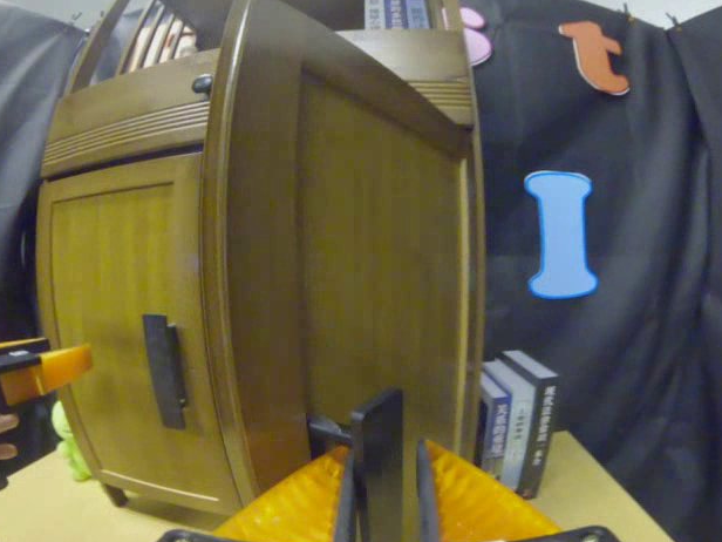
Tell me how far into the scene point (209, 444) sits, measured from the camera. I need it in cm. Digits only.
39.3
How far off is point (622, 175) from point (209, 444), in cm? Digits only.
102.2
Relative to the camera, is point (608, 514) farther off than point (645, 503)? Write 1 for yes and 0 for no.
0
